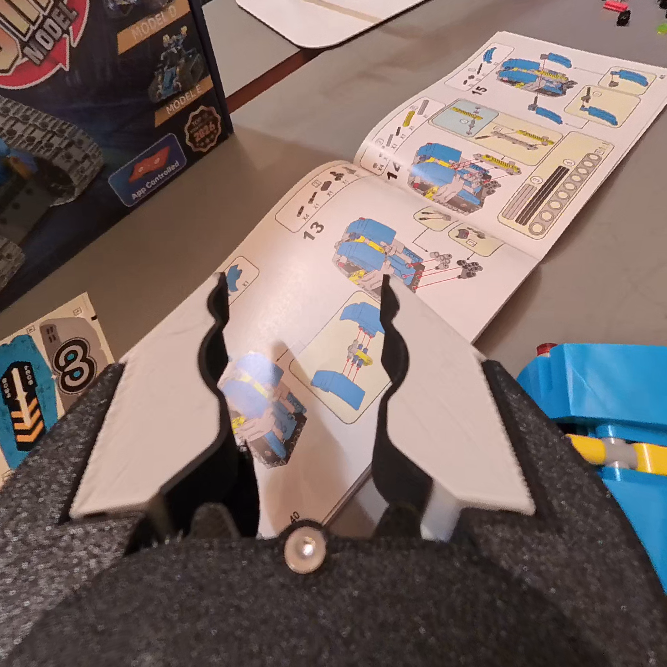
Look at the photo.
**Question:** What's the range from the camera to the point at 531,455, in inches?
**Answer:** About 2.9 inches.

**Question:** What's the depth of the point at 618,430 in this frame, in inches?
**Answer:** About 4.5 inches.

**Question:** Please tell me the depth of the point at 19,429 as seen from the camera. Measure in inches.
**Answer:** About 7.0 inches.

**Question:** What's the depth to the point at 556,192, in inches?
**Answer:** About 7.8 inches.

